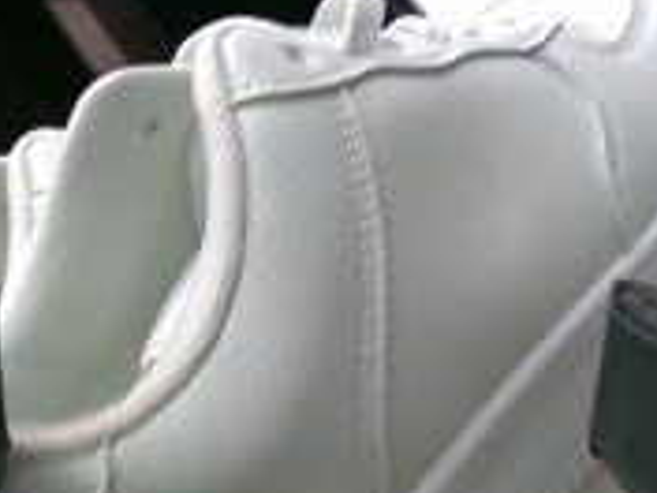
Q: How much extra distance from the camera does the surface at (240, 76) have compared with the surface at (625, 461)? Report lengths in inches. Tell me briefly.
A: The surface at (240, 76) is 2.0 inches farther back.
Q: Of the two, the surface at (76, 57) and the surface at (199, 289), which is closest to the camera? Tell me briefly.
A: The surface at (199, 289) is the nearer one.
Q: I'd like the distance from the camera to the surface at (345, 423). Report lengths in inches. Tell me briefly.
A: Roughly 5.1 inches from the viewpoint.
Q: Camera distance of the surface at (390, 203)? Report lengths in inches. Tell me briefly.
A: 5.7 inches.
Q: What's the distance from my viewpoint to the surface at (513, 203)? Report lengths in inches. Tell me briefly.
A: 6.4 inches from the camera.
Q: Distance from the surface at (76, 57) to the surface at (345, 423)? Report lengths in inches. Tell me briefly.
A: That's roughly 59.8 inches.
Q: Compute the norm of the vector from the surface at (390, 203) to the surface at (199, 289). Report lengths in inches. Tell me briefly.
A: Looks like 1.5 inches.
